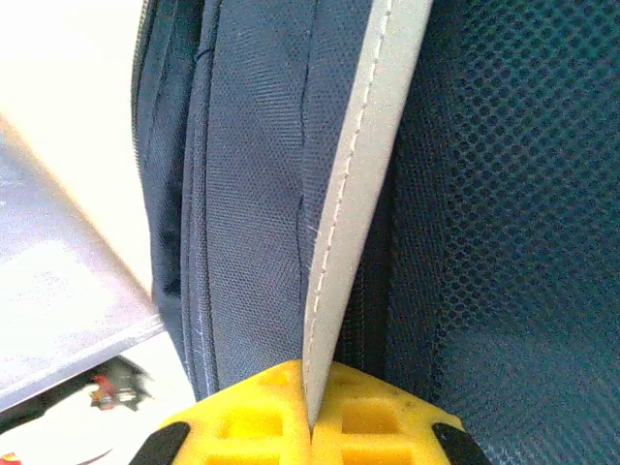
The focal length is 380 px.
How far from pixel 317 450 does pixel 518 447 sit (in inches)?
2.18

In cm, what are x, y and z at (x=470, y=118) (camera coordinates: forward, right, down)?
(7.6, 3.2, -2.4)

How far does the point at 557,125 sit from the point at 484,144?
0.013m

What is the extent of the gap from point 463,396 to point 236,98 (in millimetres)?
102

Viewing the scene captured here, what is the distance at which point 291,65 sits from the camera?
0.329 ft

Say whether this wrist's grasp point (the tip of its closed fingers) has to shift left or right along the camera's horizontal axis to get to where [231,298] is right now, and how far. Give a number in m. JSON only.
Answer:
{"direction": "left", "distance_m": 0.026}

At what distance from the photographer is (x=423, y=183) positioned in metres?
0.083

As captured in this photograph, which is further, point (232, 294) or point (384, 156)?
point (232, 294)

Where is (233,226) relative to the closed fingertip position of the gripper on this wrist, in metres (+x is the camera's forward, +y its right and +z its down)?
(0.026, -0.025, -0.039)

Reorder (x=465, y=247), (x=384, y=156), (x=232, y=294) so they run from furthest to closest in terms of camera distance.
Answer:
1. (x=232, y=294)
2. (x=465, y=247)
3. (x=384, y=156)

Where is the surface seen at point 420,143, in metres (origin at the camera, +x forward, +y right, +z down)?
(0.081, 0.024, -0.020)

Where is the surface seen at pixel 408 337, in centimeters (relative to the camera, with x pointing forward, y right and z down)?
(9.0, 2.3, 2.4)

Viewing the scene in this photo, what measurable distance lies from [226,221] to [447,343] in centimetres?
7.4

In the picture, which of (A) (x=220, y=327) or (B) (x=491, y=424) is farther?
(A) (x=220, y=327)

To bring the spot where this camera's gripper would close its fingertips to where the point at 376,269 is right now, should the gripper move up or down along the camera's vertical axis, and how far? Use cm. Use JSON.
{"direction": "up", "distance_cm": 2.8}

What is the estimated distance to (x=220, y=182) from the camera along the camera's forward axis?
12.1 cm

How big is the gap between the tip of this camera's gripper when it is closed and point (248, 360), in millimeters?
36

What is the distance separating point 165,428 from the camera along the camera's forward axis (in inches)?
2.47

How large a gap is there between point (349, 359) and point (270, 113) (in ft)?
0.225

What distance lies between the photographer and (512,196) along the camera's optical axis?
77 mm

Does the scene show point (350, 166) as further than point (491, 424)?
No

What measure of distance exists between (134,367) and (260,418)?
0.428 meters

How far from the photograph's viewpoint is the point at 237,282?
0.398 ft

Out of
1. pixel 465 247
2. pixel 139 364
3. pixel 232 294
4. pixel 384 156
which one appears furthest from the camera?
pixel 139 364

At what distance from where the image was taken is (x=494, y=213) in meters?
0.079

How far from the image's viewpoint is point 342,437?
0.060 m

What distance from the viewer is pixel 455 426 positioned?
0.205ft
